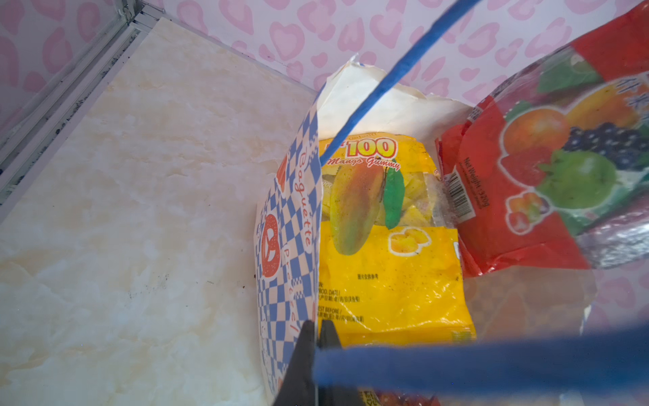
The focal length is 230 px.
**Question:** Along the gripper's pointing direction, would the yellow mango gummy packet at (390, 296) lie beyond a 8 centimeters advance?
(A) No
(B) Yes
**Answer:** A

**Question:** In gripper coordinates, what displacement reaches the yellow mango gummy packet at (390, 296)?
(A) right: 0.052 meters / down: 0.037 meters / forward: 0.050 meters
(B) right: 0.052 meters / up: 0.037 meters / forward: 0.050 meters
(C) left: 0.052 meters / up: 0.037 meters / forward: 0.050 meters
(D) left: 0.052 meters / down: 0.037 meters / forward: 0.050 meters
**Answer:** A

